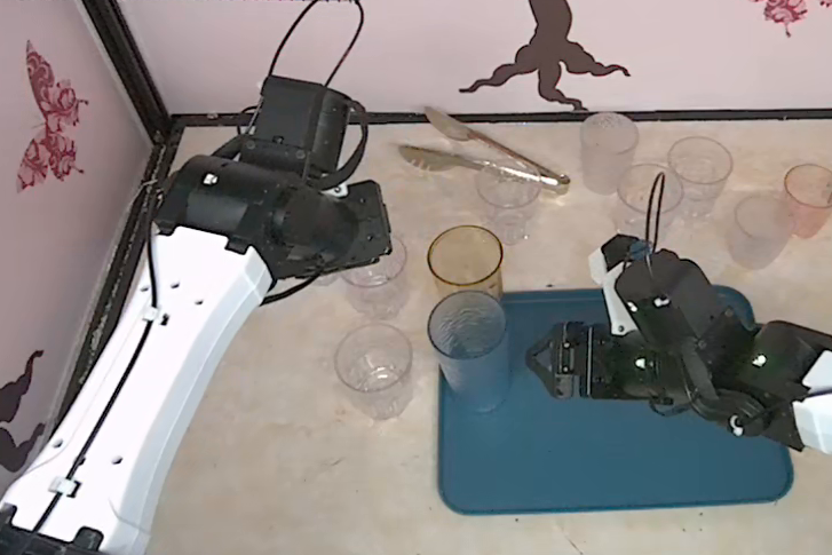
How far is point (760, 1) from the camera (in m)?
1.153
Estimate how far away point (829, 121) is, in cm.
125.3
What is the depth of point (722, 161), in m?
1.076
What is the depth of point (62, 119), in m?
1.028
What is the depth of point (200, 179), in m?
0.519
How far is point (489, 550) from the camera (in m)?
0.847
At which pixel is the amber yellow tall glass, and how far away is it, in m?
(461, 255), 0.919 m
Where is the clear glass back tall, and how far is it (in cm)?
(609, 141), 111.9 cm
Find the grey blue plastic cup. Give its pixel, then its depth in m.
(467, 328), 0.910 m
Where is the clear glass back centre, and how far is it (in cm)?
(510, 200), 112.0 cm
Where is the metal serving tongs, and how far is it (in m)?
(434, 159), 1.169 m
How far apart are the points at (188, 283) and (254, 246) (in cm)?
4.3
